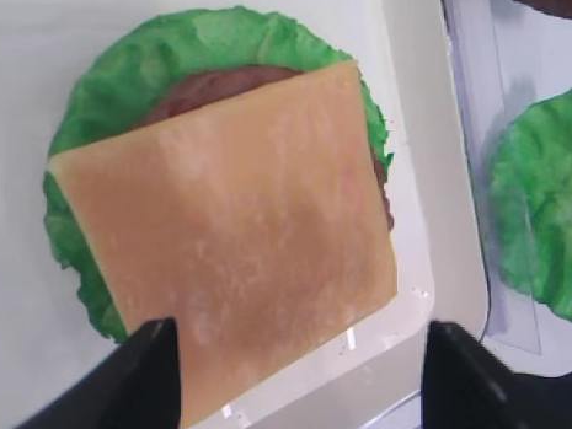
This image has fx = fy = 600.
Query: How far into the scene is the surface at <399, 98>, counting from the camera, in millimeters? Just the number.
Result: 252
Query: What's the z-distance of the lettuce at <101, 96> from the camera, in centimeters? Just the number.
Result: 17.4
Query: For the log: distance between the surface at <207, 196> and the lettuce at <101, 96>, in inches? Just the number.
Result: 1.8
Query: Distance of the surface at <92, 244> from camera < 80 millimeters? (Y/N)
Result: N
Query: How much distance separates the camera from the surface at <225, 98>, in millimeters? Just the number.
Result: 165
